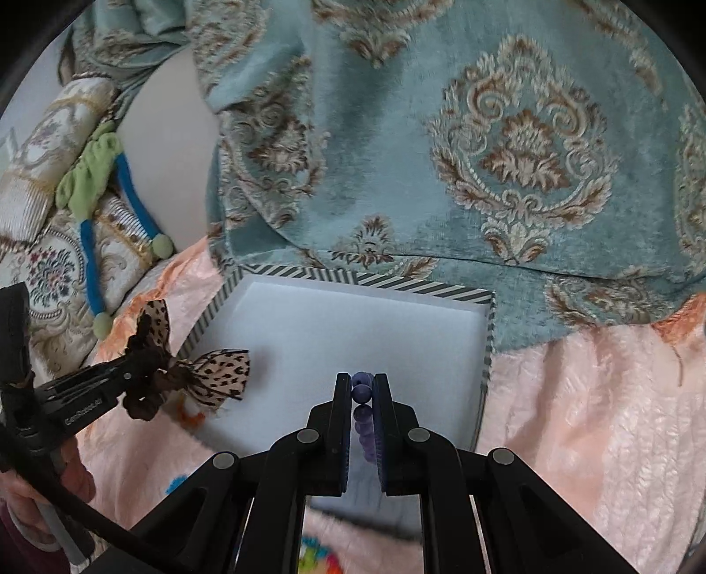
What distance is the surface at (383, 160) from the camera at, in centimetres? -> The surface at (383, 160) sits about 26.8 cm away.
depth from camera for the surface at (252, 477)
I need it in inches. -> 2.5 in from the camera.
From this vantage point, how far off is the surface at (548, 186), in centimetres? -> Maybe 20.5 cm.
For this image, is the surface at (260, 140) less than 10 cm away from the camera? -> No
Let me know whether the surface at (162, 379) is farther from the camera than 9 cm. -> Yes
